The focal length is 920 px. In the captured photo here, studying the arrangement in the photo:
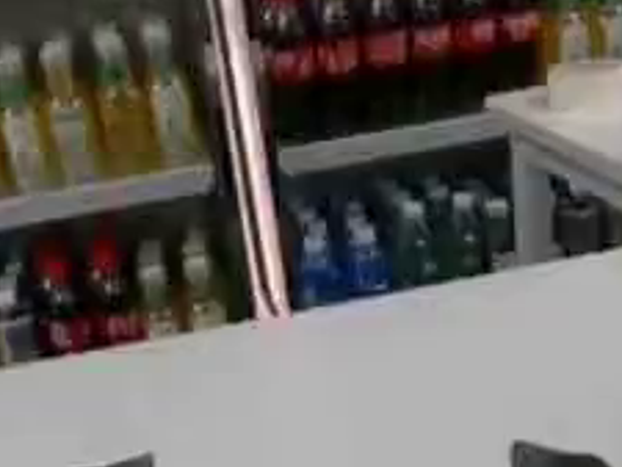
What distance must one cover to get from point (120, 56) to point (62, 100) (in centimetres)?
10.3

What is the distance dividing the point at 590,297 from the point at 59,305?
950 millimetres

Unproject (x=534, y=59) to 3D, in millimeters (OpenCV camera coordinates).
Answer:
(348, -269, 1435)

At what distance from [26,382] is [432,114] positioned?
93.6 cm

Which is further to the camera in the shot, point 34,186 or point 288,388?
point 34,186

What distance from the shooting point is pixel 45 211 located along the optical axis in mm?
1316

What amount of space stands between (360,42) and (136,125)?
1.154 ft

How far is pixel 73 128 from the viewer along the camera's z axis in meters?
1.31

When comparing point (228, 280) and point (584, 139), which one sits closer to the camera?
point (584, 139)

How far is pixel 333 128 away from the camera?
138.9 centimetres

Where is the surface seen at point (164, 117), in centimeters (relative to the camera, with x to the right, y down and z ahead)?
(-21.2, -16.6, 133.4)

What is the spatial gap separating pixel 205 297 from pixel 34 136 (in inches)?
13.58

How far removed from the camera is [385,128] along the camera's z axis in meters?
1.37

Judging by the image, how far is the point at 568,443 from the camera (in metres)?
0.45

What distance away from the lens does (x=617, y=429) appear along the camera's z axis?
0.45 meters

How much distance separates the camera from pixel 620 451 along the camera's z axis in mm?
434

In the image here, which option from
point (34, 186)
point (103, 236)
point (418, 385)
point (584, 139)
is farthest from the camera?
point (103, 236)

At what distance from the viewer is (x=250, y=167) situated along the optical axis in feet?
4.06

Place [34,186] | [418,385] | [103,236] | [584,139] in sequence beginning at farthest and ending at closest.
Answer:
[103,236], [34,186], [584,139], [418,385]

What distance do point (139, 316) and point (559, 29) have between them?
77.7cm

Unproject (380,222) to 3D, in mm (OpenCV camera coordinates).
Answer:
(112, -17, 1499)

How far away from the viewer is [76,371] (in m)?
0.59
